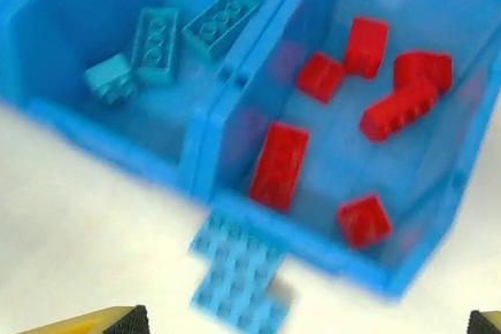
If one sentence says the blue lego at x=157, y=36 is not left of centre and another says the blue lego at x=157, y=36 is not right of centre, which sentence is correct, the first or the second?
Answer: the second
To push the blue lego at x=157, y=36 closer to the red lego at x=285, y=146, which way in the camera image should the gripper shove it, right or left?
Answer: right
